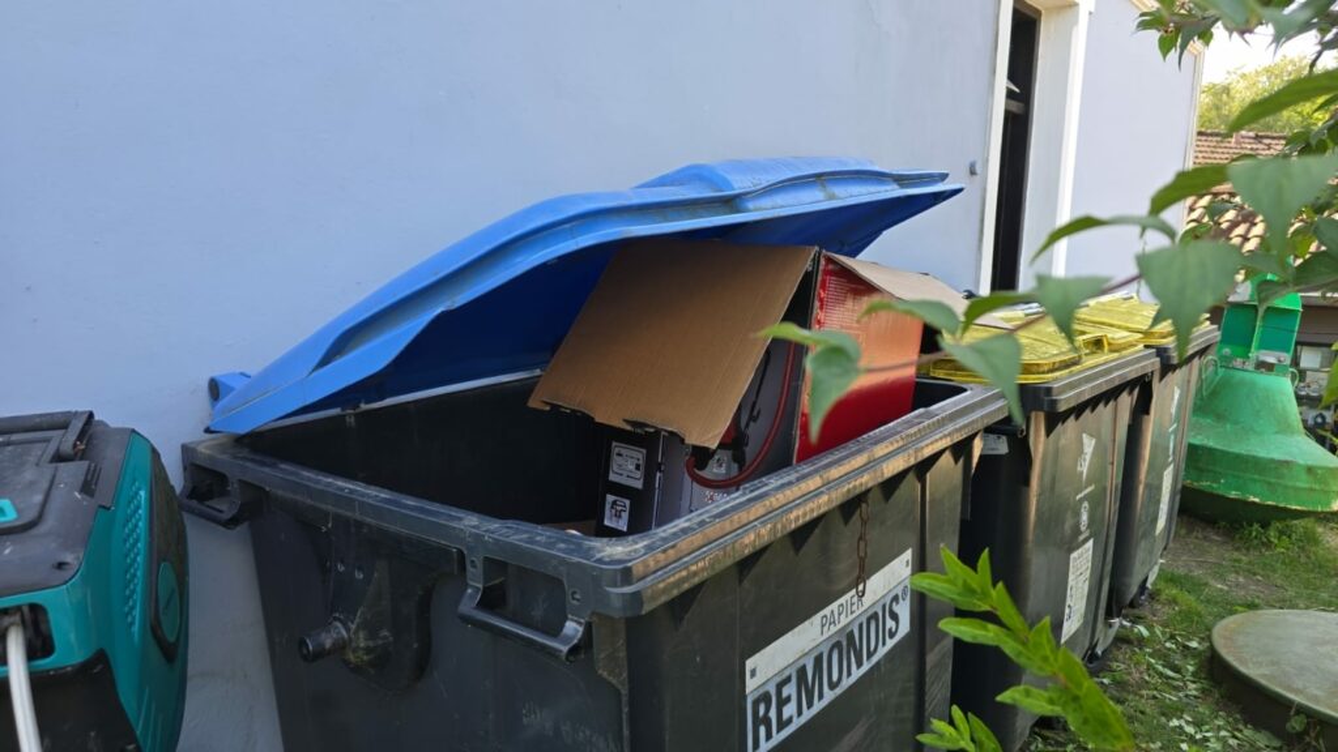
**Question:** Is the metal chain at (861, 547)'s width under 0.05 meters? Return a boolean.
**Answer:** True

**Question:** Estimate the camera's range to the yellow bin lid at (1044, 350). Round it.
**Answer:** 2.2 meters.

**Question:** Give me the longest visible dimension of the large waste container at (1048, 503). Round it.
**Answer:** 1.0 meters.

**Question:** Which lies at a shorter distance from the camera: the gray wheelie bin at (1155, 469) or the large waste container at (1048, 503)?
**Answer:** The large waste container.

**Question:** Okay, and how long is the metal chain at (861, 547)? Round it.
**Answer:** 0.2 meters.

**Question:** So how long's the cardboard box flap at (672, 336)? Round it.
**Answer:** 0.6 meters.

